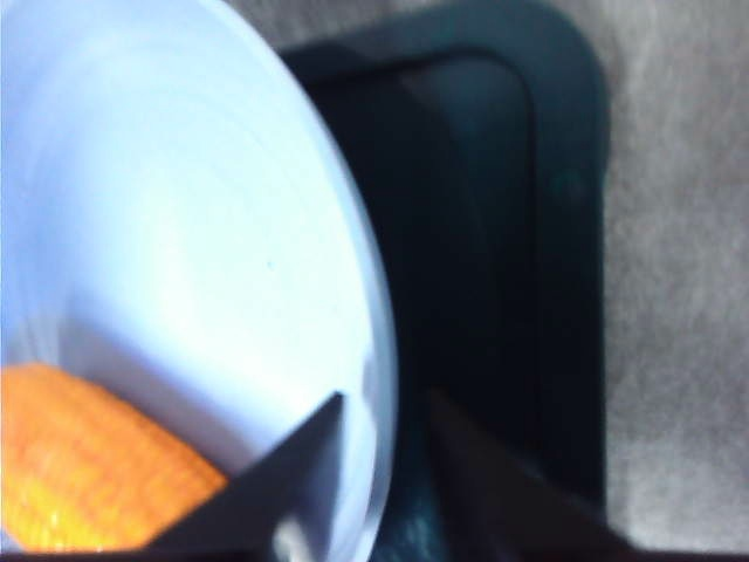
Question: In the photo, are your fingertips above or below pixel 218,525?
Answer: above

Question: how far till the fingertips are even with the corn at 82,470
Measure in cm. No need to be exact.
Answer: 2 cm

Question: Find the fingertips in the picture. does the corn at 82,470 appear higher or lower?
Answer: lower

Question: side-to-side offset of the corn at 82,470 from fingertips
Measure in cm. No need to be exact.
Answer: 9 cm to the left

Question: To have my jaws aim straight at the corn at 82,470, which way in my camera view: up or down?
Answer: down

